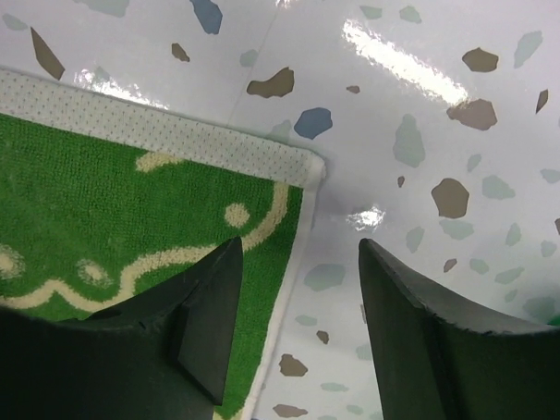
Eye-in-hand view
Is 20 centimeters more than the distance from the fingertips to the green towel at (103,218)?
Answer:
Yes
